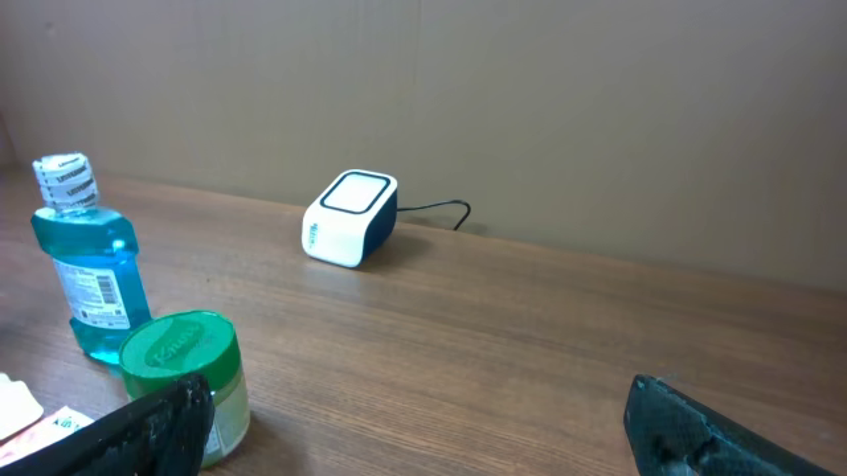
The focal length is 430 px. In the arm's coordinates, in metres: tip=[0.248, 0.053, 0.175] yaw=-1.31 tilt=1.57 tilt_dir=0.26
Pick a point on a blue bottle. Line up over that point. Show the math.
Blue bottle: pixel (86, 265)
Spot straight below the gripper: below the picture
Offset right in the picture: about -0.245 m
Offset up in the picture: about 0.203 m
Picture right, in the arm's axes = (cos(yaw), sin(yaw)) = (cos(-1.31), sin(-1.31)) = (0.258, -0.966)
Picture up, in the arm's axes = (-sin(yaw), cos(yaw)) = (0.966, 0.258)
Move = offset right * picture right + offset up * picture up = -0.245 * (0.258, -0.966) + 0.203 * (0.966, 0.258) = (0.133, 0.289) m
Goal = tip + move = (0.248, 0.053) + (0.133, 0.289) = (0.381, 0.342) m
Length of the move = sqrt(0.133^2 + 0.289^2) = 0.318 m
Already lined up (within 0.02 m)? 0.318 >= 0.02, so no
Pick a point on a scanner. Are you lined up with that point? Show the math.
Scanner: pixel (352, 217)
Spot straight below the gripper: below the picture
Offset right in the picture: about -0.078 m
Offset up in the picture: about 0.411 m
Picture right, in the arm's axes = (cos(yaw), sin(yaw)) = (cos(-1.31), sin(-1.31)) = (0.258, -0.966)
Picture up, in the arm's axes = (-sin(yaw), cos(yaw)) = (0.966, 0.258)
Move = offset right * picture right + offset up * picture up = -0.078 * (0.258, -0.966) + 0.411 * (0.966, 0.258) = (0.377, 0.181) m
Goal = tip + move = (0.248, 0.053) + (0.377, 0.181) = (0.625, 0.234) m
Length of the move = sqrt(0.377^2 + 0.181^2) = 0.418 m
Lined up (within 0.02 m)? 0.418 >= 0.02, so no
